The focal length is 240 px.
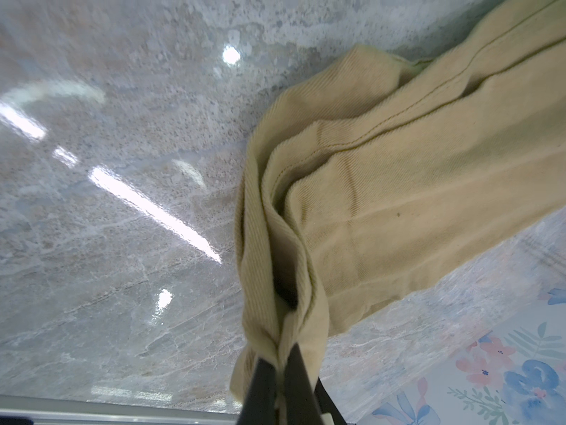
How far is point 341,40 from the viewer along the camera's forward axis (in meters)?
0.13

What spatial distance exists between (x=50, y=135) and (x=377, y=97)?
0.17m

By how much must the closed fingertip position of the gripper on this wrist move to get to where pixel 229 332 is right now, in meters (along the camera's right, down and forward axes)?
(-0.052, 0.060, 0.141)

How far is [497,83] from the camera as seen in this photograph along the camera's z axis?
156 millimetres

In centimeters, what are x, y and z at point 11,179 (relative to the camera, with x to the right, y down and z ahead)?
(-12.9, -1.5, 11.1)

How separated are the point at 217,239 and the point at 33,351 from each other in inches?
5.97

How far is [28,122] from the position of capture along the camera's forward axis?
0.10 metres

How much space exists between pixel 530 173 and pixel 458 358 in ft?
2.16

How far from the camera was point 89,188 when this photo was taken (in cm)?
12.5

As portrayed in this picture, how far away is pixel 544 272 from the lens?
1.639ft

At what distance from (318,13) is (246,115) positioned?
0.06 m

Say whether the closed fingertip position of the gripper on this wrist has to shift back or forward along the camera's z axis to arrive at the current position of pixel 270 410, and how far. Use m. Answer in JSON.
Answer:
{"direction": "back", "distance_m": 0.033}

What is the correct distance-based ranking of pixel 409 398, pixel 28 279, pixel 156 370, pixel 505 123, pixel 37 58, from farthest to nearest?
pixel 409 398
pixel 156 370
pixel 505 123
pixel 28 279
pixel 37 58

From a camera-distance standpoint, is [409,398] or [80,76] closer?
[80,76]

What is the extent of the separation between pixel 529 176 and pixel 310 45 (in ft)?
0.76

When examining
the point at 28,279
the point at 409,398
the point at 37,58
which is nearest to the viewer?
the point at 37,58

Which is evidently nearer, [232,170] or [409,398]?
[232,170]

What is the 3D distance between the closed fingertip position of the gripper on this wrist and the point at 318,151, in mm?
101

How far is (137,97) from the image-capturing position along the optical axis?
11.2cm

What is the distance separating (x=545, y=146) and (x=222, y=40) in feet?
0.79

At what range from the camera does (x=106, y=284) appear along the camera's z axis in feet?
0.52

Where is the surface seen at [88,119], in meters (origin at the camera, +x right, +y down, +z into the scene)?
(-0.090, -0.040, 0.110)

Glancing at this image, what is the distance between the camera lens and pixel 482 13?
0.15 metres

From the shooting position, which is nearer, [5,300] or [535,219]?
[5,300]

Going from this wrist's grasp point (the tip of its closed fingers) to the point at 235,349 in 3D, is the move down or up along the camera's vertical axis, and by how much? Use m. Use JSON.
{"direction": "down", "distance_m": 0.087}

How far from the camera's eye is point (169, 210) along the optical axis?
0.480ft

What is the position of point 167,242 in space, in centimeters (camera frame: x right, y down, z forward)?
(-7.7, 1.9, 15.7)
